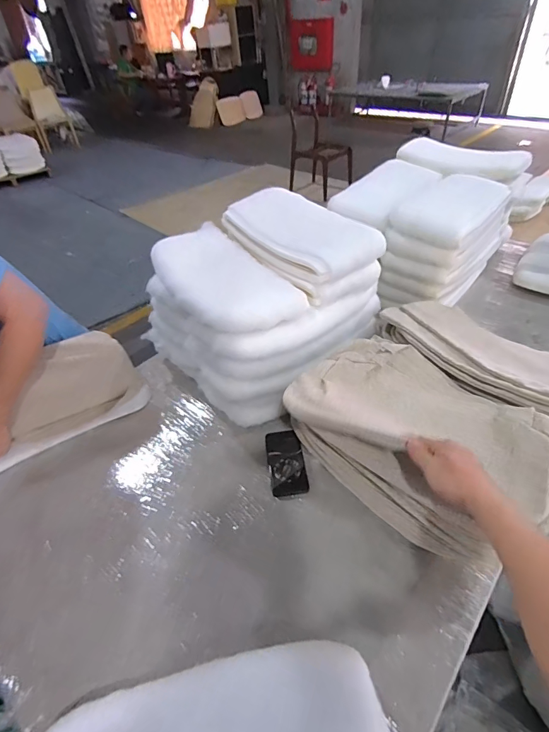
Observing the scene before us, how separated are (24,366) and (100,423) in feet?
0.771

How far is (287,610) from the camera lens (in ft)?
2.211

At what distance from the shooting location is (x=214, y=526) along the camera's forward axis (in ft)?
2.583

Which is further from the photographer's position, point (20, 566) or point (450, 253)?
point (450, 253)

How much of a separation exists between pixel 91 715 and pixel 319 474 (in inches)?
21.02

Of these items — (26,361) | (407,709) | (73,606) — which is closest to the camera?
(407,709)

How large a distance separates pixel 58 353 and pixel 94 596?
517mm

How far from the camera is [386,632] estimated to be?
0.640m

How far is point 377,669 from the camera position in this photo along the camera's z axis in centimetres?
61.1

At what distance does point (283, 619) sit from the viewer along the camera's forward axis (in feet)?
2.184

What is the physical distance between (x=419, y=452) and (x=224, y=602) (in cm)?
42.1

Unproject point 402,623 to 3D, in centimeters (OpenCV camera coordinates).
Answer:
(20.9, 41.9, 64.7)

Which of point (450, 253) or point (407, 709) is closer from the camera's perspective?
point (407, 709)

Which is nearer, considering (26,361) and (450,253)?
(26,361)

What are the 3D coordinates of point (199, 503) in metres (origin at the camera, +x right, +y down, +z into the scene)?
(-0.159, 0.291, 0.841)

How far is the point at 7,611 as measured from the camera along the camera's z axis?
69.8 cm

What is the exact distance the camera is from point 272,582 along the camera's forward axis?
27.65 inches

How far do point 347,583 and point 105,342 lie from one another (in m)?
0.740

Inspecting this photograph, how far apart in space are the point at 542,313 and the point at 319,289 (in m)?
0.846

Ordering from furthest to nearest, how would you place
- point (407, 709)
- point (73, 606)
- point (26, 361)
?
point (26, 361) → point (73, 606) → point (407, 709)

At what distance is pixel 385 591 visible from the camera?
0.679 m

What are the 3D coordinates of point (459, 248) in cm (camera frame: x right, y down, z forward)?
(46.8, -29.8, 100.9)

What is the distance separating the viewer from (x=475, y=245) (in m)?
1.167
